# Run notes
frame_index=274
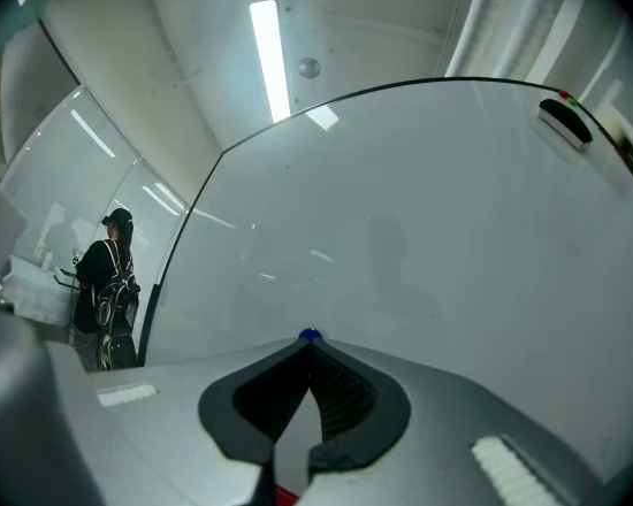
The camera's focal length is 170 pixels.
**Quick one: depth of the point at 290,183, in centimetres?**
31.2 cm

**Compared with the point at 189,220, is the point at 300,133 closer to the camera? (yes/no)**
yes

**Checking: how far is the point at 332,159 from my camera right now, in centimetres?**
28.9 cm

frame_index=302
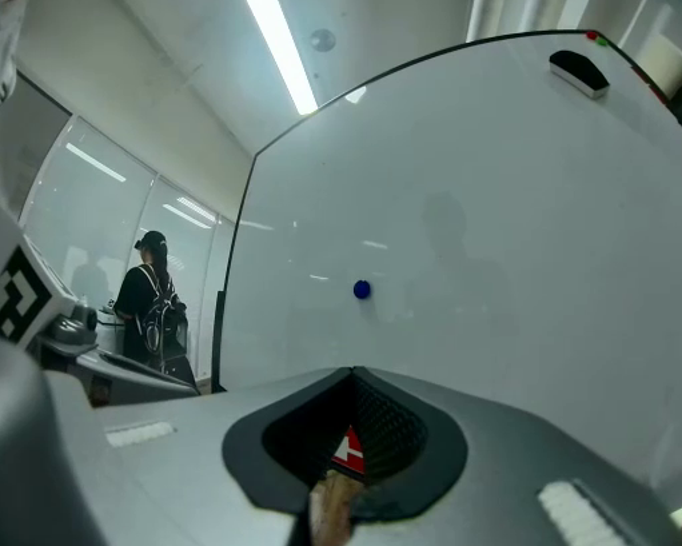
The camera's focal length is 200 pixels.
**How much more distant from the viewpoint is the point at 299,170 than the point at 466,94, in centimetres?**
24.9 cm

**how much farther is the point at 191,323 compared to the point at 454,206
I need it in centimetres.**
218.9 cm

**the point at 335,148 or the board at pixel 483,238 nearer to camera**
the board at pixel 483,238

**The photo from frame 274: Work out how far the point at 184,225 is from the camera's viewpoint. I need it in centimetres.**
49.1 cm

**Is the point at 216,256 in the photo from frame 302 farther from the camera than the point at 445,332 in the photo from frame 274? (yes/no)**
yes

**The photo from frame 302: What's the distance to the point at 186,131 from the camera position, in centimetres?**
182.4 cm

